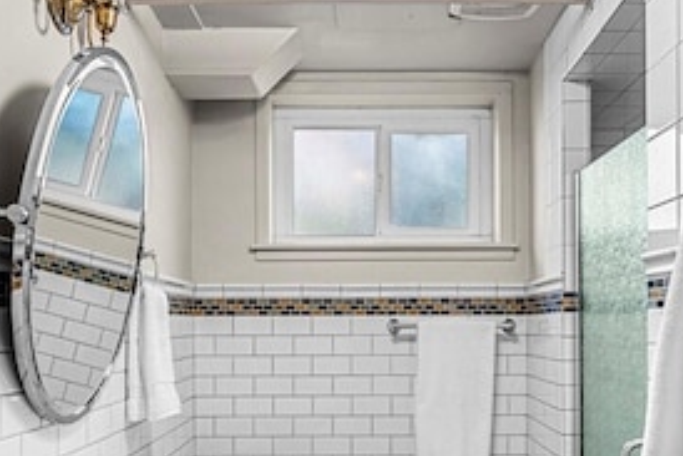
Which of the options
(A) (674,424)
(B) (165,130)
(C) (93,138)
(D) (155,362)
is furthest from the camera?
(B) (165,130)

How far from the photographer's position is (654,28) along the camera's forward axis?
5.76 ft

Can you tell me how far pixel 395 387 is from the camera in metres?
2.90

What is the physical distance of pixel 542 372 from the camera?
8.69ft

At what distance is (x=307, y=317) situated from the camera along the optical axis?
9.69ft

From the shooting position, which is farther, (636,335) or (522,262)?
(522,262)

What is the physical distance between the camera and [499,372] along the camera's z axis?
2.89 meters

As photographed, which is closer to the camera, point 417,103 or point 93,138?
point 93,138

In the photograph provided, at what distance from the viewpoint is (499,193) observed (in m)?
3.00

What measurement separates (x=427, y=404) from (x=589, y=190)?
1.02 m

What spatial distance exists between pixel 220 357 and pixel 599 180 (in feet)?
5.12

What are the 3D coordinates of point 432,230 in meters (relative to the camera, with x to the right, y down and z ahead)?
(0.37, 0.02, 3.08)

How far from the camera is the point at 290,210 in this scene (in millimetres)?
3093

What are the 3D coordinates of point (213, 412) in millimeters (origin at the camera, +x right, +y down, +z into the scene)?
(-502, 730, 2908)

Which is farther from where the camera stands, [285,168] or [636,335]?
[285,168]

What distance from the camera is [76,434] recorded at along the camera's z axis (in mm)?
1750

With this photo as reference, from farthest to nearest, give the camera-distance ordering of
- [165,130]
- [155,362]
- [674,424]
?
[165,130] > [155,362] > [674,424]

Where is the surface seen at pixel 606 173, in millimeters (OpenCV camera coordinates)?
(771, -151, 2198)

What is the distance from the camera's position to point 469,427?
2.81 m

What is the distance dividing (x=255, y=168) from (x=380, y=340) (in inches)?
33.1

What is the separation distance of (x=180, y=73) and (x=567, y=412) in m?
1.73

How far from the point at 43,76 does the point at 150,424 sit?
114 centimetres

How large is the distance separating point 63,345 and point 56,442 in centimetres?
22
